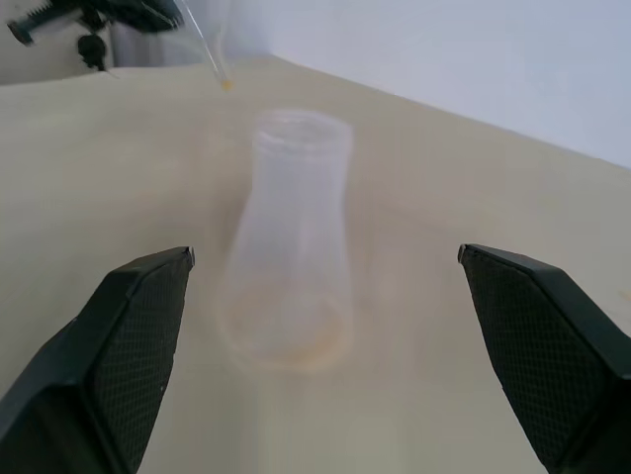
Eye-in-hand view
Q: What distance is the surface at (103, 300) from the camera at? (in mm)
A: roughly 66 millimetres
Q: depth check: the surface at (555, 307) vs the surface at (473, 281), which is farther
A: the surface at (473, 281)
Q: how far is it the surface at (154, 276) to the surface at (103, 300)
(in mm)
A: roughly 11 millimetres
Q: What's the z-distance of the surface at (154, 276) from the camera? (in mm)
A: roughly 75 millimetres
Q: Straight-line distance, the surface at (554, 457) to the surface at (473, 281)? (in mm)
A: roughly 41 millimetres
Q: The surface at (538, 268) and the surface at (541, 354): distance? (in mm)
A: roughly 16 millimetres
